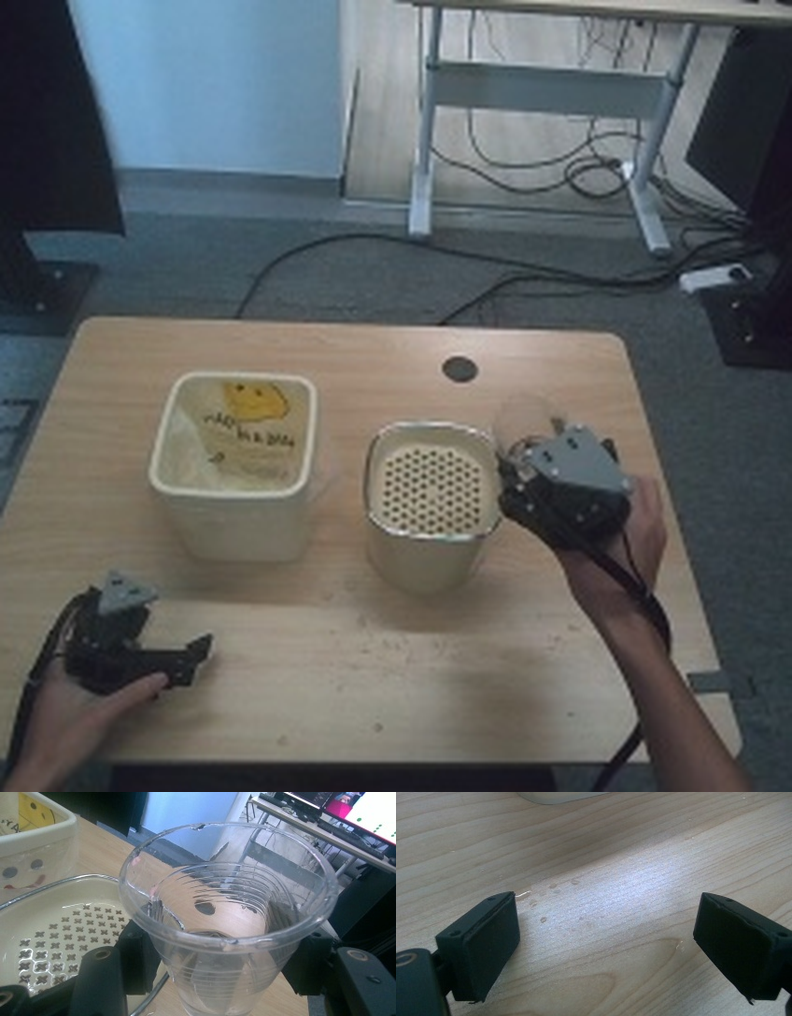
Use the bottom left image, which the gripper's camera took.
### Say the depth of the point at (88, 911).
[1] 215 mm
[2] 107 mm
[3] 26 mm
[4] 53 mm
[1] 215 mm

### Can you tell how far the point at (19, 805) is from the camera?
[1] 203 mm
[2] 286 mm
[2] 286 mm

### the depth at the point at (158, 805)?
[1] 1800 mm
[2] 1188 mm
[1] 1800 mm

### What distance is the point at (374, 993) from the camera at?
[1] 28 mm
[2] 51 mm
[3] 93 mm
[2] 51 mm

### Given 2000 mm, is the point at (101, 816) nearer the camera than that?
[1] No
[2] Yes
[2] Yes

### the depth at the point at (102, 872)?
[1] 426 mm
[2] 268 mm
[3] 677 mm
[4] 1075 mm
[1] 426 mm

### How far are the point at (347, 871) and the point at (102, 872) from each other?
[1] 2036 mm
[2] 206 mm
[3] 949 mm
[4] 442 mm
[1] 2036 mm

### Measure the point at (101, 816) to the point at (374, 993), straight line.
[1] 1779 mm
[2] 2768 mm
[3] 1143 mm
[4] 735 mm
[1] 1779 mm

